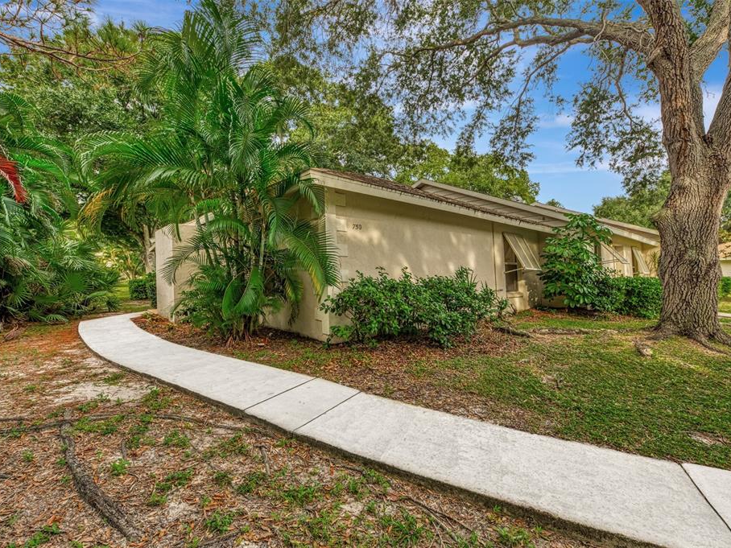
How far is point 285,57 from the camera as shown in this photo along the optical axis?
8.64 m

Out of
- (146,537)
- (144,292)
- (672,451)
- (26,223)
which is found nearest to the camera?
(146,537)

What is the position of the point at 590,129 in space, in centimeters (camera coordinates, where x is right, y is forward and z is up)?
(716, 1006, 462)

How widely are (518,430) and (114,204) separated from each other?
23.3ft

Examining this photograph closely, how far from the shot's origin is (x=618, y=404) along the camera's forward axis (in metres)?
3.38

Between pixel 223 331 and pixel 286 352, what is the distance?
154 centimetres

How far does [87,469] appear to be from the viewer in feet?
7.35

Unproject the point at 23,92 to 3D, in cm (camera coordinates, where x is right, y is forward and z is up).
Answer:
(-1324, 1189, 701)

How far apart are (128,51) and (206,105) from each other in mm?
5478

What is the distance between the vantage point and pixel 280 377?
4078 mm

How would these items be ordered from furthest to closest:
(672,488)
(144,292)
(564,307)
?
(144,292), (564,307), (672,488)

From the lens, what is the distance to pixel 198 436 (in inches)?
106

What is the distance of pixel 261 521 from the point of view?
70.9 inches

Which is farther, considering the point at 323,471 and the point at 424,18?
the point at 424,18

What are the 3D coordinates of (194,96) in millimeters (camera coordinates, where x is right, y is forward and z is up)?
(-2814, 5081, 2905)

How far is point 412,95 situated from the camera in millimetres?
10047

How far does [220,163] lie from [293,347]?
3.39 meters

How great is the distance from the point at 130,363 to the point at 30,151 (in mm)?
6502

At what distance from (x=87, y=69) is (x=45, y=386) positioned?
15.7 feet

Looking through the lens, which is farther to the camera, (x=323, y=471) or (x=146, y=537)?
(x=323, y=471)

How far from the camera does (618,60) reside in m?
9.17

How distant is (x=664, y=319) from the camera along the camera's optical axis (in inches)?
237

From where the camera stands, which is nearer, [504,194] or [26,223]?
[26,223]
